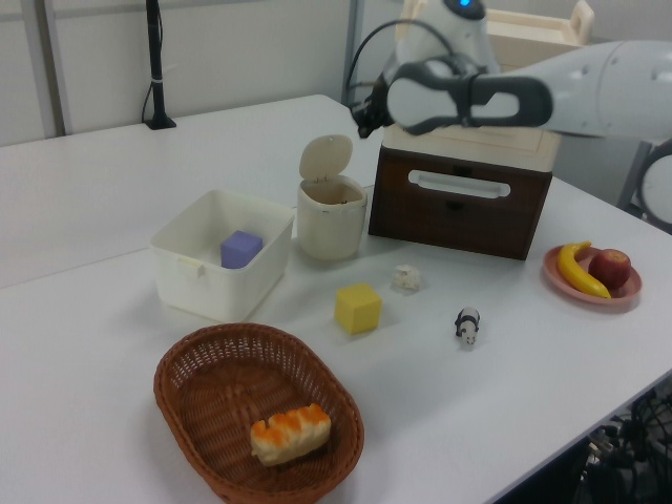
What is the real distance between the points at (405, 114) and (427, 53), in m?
0.12
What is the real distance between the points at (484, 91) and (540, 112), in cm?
7.5
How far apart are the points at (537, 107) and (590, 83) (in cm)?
6.2
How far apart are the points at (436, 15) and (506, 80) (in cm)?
19.3
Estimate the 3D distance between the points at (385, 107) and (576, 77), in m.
0.40
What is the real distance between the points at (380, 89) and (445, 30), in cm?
18.5
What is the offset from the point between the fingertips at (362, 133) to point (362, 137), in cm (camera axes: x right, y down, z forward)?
0.0, 0.8, -1.1
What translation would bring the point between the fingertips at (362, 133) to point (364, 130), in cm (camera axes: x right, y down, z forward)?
0.3, -0.1, -2.7
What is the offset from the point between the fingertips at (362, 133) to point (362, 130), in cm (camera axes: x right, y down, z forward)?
-0.1, 0.0, -2.9
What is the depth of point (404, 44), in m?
0.97
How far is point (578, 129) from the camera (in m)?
0.75
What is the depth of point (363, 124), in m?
1.14
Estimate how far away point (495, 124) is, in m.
0.79
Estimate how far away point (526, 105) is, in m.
0.75
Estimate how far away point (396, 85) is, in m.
0.88
